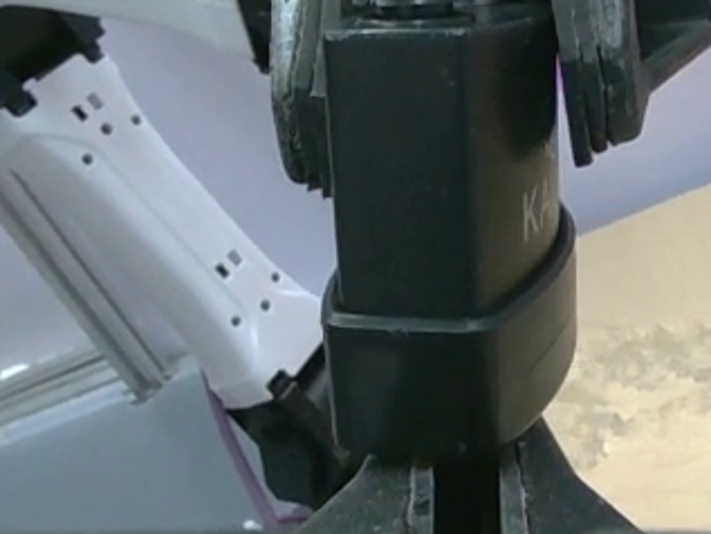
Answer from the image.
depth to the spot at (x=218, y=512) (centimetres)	74.7
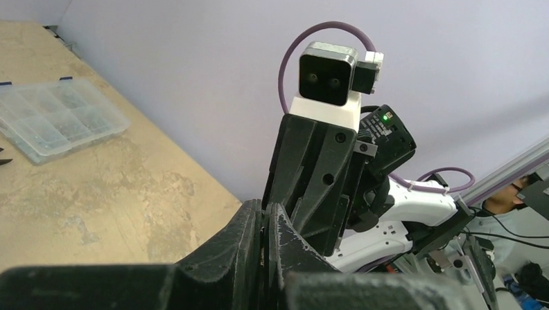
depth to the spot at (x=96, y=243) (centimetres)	46.7
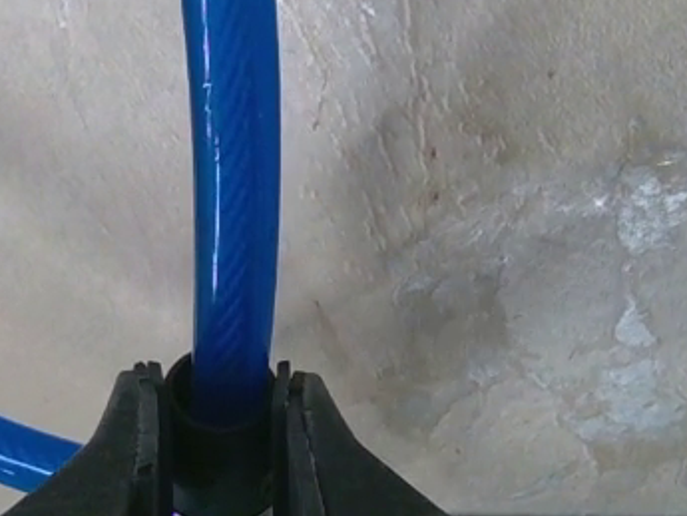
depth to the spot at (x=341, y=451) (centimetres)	11.6
